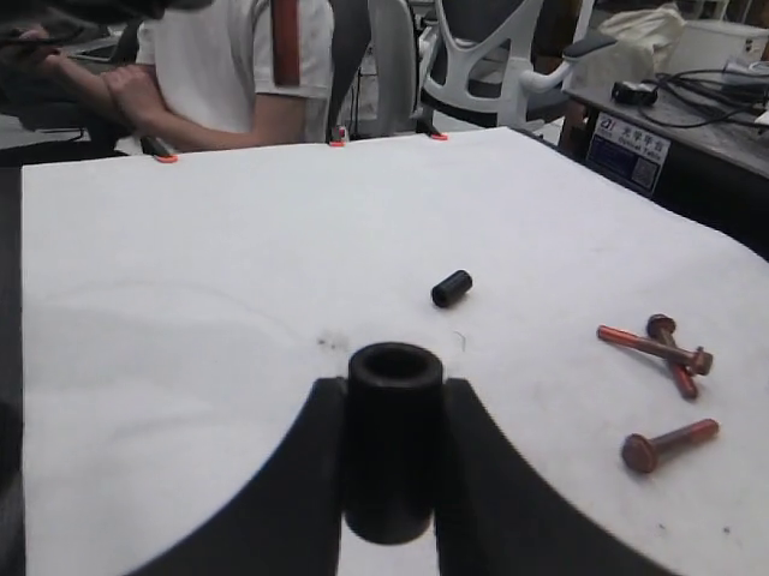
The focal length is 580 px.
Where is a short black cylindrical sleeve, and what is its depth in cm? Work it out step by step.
Pixel: (391, 437)
Endpoints: (386, 544), (398, 342)
Apparent size = √((398 - 386)² + (544 - 342)²) = 202 px
True size ≈ 3.8 cm
Depth = focal length · true size / apparent size = 580 · 3.8 / 202 = 10.9 cm
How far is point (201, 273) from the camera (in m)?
0.442
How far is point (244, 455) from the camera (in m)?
0.303
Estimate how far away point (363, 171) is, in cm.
63.8
